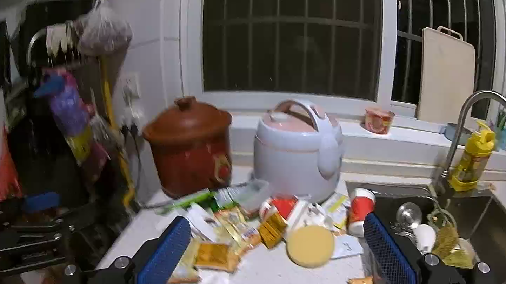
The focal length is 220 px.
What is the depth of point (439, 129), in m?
0.65
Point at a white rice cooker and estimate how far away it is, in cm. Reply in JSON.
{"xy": [297, 146], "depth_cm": 40.6}
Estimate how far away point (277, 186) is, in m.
0.44
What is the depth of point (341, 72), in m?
0.80
